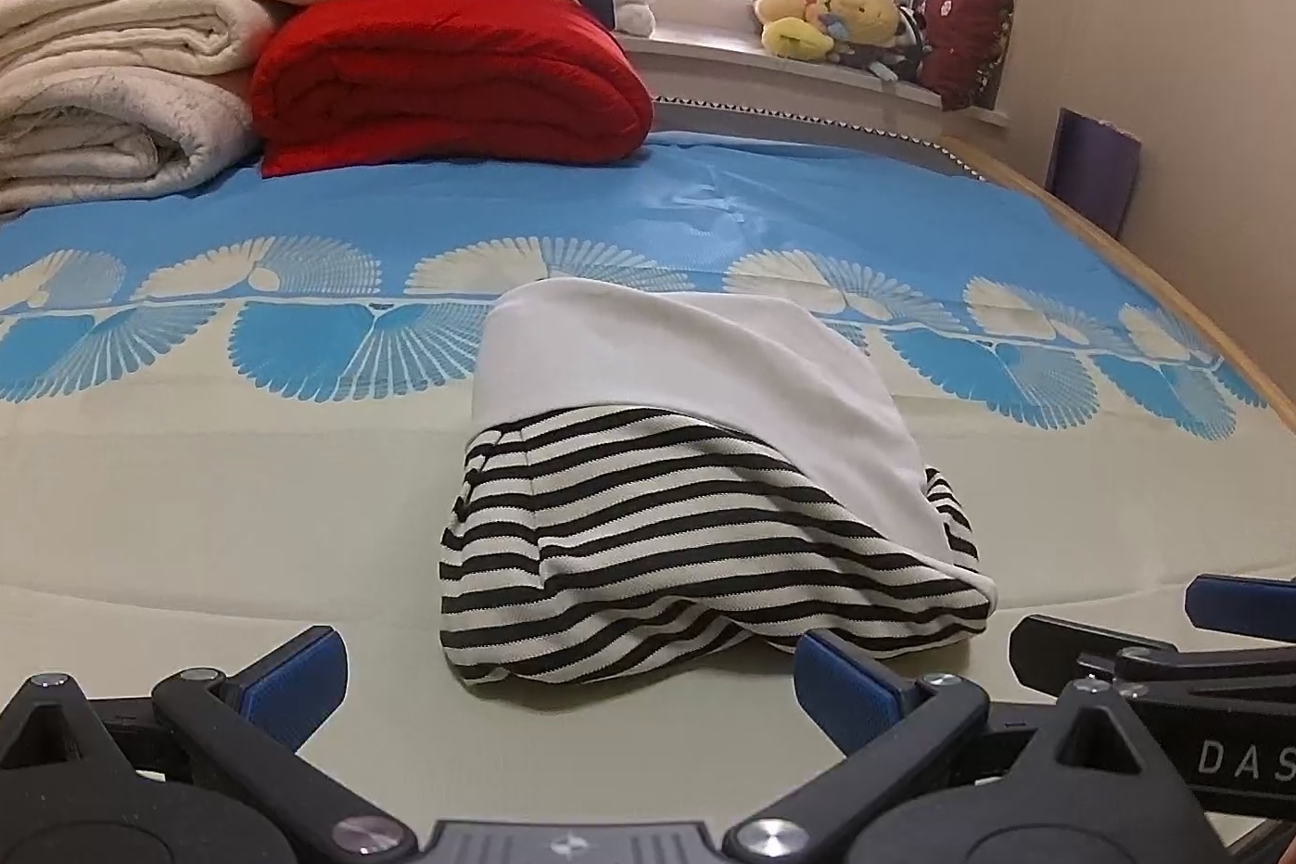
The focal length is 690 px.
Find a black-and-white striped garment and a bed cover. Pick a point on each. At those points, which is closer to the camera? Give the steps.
Black-and-white striped garment: pixel (608, 543), depth: about 30.5 cm
Bed cover: pixel (150, 438), depth: about 42.5 cm
Comparison: 30.5 < 42.5
Closer: black-and-white striped garment
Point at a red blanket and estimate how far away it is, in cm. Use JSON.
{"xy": [376, 79], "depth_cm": 80.0}
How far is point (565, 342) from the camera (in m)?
0.38
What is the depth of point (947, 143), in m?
1.32
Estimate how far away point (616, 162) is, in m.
0.95
